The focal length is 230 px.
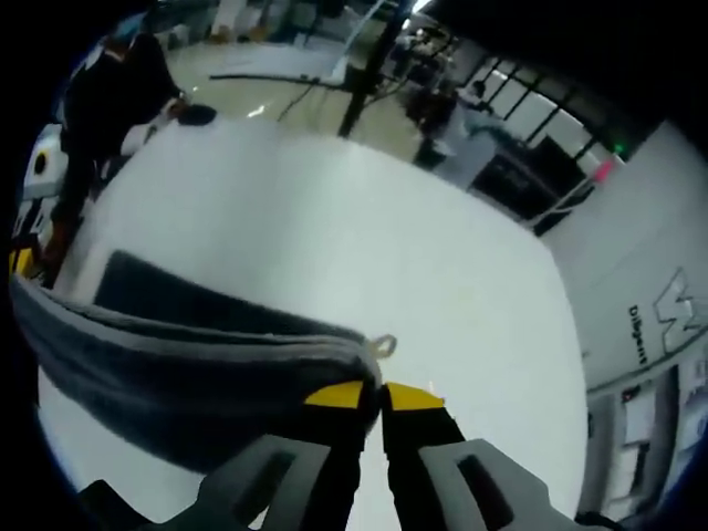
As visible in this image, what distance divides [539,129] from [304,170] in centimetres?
472.2

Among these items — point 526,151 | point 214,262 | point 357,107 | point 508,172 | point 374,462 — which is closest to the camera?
point 374,462

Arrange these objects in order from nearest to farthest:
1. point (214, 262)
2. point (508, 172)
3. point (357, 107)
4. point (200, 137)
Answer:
point (214, 262)
point (200, 137)
point (357, 107)
point (508, 172)

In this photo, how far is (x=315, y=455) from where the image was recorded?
0.054 metres

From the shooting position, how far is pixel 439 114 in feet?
7.693

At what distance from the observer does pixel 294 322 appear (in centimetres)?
22.6

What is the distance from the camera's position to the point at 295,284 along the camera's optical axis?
0.825 feet

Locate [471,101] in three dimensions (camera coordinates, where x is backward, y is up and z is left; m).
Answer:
(-1.950, 2.009, -1.188)

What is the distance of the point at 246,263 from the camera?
23.8cm

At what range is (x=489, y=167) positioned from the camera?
5.536 ft

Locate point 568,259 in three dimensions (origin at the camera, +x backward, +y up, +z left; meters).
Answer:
(-1.840, 0.173, -2.141)

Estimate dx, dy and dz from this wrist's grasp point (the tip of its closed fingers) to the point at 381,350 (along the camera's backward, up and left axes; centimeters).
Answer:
(-12.6, -2.8, -0.3)

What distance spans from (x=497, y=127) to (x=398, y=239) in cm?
219.9

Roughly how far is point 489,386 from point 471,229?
0.317 meters

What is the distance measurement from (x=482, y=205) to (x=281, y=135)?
0.511m

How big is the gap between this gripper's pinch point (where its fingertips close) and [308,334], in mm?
123

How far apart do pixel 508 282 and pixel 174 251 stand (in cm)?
56.4

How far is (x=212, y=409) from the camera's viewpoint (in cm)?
14.0

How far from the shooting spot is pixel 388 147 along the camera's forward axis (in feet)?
7.000

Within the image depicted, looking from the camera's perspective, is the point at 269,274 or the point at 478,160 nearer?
the point at 269,274

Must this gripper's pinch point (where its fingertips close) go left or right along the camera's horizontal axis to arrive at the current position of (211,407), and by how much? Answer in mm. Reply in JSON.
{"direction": "left", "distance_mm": 142}

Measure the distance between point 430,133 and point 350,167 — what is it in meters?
2.551

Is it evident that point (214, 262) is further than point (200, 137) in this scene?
No

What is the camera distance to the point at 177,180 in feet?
0.795

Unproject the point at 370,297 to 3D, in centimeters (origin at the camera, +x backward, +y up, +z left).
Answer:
(-28.2, -2.6, -0.2)

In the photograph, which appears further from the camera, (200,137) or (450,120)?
(450,120)

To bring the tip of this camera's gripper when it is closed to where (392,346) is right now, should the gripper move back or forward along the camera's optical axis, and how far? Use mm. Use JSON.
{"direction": "forward", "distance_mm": 132}
